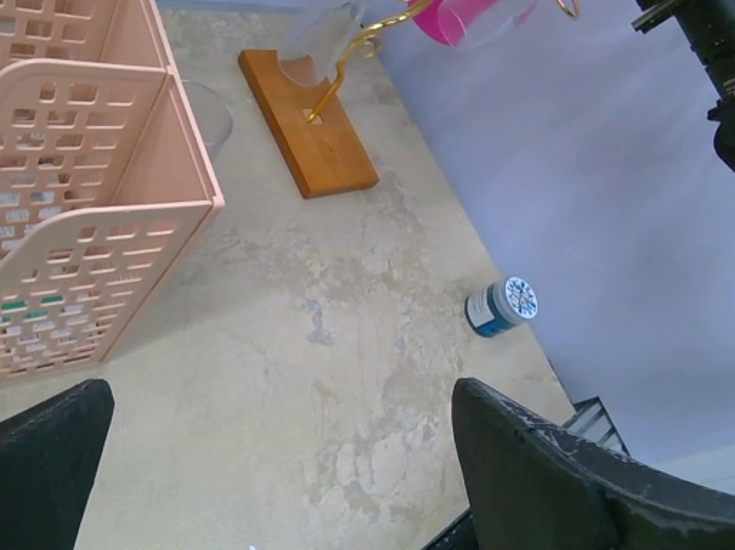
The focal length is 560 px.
Operator: How much do the fingers need to go left or right to get in line with the basket @ (72, 185)? A rough figure will do. Tell me briefly.
Robot: From here, 0.14 meters to the left.
Operator: How far forward, along the gripper's axis, is the basket @ (72, 185) from the tips of the jaws? A rough figure will do. Tell me briefly.
Robot: 0.21 meters in the pointing direction.
